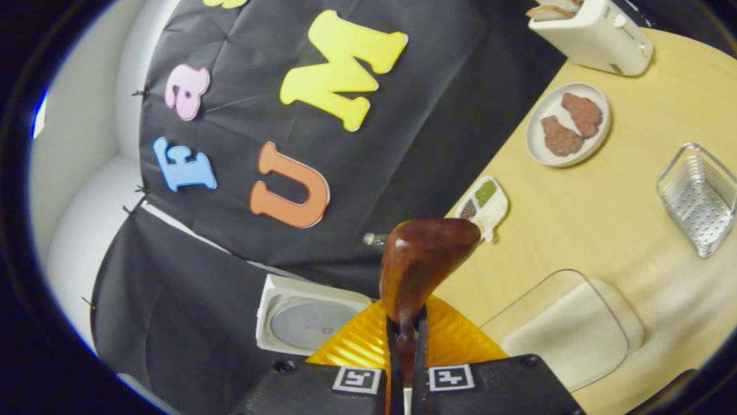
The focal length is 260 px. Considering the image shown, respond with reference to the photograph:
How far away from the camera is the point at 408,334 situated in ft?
0.351

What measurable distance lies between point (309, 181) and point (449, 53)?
62.8 centimetres

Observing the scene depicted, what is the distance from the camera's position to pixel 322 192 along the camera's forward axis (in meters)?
0.852

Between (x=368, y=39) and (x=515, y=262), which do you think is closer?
(x=515, y=262)

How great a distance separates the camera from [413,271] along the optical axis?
8.6 centimetres

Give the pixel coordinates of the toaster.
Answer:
(590, 28)

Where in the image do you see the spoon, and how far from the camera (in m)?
(420,266), 0.083 m

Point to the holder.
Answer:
[698, 199]

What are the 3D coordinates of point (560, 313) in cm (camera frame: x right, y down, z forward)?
(26.7, 18.0, 25.3)

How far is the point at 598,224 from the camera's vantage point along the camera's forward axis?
0.851 feet

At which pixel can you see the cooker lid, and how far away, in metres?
(307,320), 0.429 metres

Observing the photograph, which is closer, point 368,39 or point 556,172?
point 556,172

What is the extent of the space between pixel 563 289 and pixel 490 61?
25.23 inches

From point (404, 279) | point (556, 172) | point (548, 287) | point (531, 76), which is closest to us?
point (404, 279)

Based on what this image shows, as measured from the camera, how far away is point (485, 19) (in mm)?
436

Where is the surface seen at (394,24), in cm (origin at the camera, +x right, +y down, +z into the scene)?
(5.0, -56.2, 51.3)

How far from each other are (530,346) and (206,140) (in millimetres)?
1118

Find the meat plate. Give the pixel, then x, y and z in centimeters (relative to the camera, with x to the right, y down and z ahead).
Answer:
(567, 125), at (39.3, -18.4, 36.3)

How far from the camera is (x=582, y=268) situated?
0.858 ft

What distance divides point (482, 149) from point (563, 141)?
0.316 meters

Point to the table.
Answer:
(642, 222)

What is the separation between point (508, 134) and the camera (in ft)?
2.059

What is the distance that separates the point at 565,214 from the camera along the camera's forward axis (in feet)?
1.095
